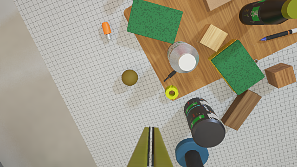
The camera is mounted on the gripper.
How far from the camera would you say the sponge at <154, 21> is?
38.8 cm
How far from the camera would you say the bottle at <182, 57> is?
32.1 cm
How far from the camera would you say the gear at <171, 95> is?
45.9 cm
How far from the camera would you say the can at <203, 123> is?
35.5 cm
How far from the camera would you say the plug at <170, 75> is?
44.6 cm
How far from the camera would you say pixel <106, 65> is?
45.4 cm
